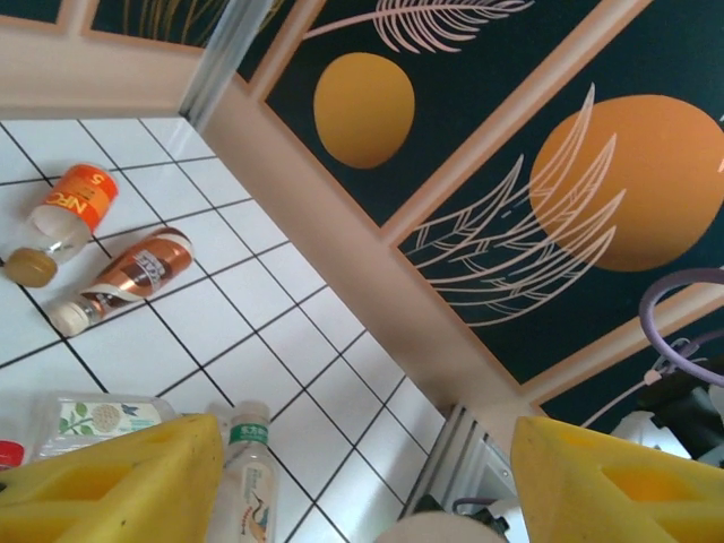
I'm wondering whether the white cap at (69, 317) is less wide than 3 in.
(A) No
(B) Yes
B
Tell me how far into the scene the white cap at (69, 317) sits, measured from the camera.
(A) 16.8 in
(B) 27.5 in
A
